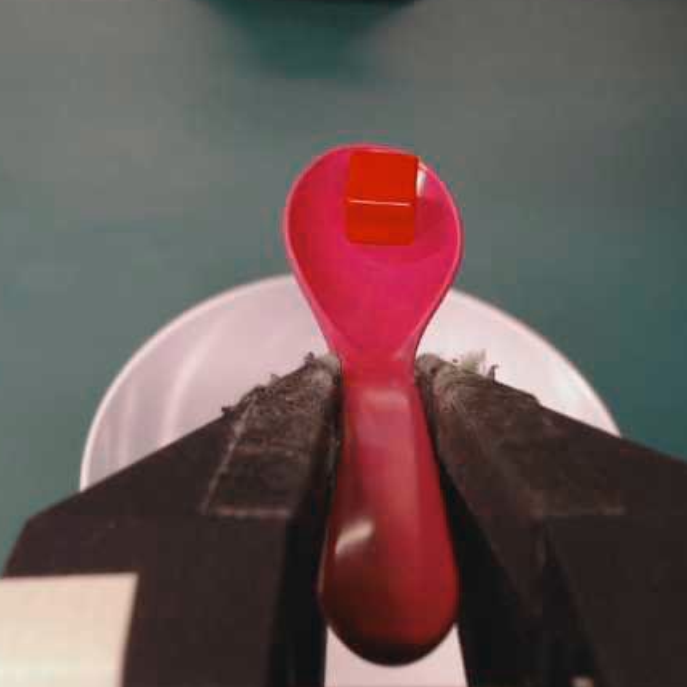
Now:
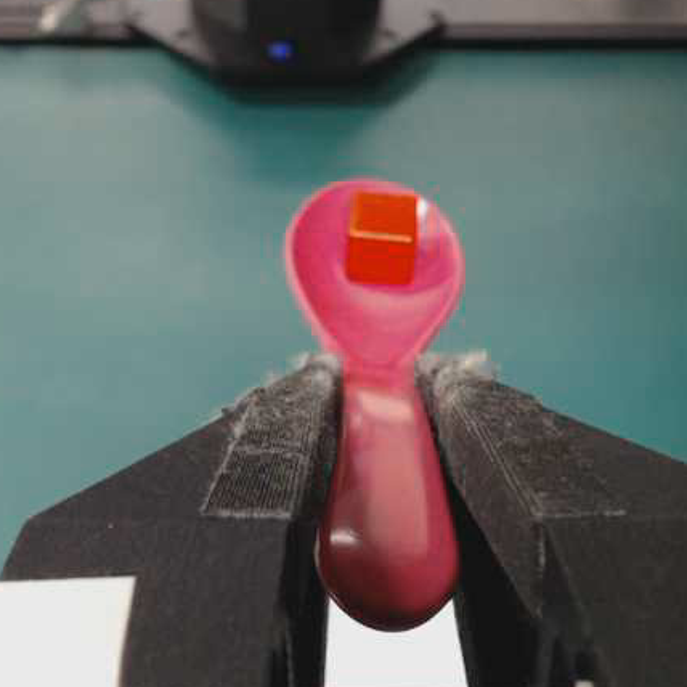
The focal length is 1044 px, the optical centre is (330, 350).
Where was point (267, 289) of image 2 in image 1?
[271, 186]
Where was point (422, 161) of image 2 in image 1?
[441, 63]
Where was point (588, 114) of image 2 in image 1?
[617, 25]
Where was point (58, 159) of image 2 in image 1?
[50, 44]
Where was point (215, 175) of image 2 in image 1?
[219, 68]
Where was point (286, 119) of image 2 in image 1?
[296, 14]
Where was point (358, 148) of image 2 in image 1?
[373, 47]
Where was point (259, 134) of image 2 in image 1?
[267, 28]
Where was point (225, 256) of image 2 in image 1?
[227, 150]
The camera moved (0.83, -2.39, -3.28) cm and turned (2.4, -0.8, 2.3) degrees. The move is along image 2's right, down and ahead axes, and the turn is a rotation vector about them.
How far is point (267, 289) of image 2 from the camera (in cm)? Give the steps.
Same point in image 1: (271, 186)
Lens distortion: small
With the camera's turn undone = (271, 186) rotated by (-2.4, 0.8, -2.3) degrees = (280, 233)
Disparity in y = 233 − 289 = -56 px
Pixels from centre = 233 − 350 = -117 px
Depth = (focal length × move down − pixels from centre × move ahead) / disparity = (1044 × (-2.39) − (-117) × (-3.28)) / (-56) = (-2495.16 − 383.76) / (-56) = -2878.92 / (-56) = 51.4 cm
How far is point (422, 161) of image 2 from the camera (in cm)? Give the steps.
Same point in image 1: (441, 63)
Lens distortion: small
With the camera's turn undone = (441, 63) rotated by (-2.4, 0.8, -2.3) degrees = (444, 105)
Disparity in y = 105 − 161 = -56 px
Pixels from centre = 105 − 350 = -245 px
Depth = (focal length × move down − pixels from centre × move ahead) / disparity = (1044 × (-2.39) − (-245) × (-3.28)) / (-56) = (-2495.16 − 803.6) / (-56) = -3298.76 / (-56) = 58.9 cm
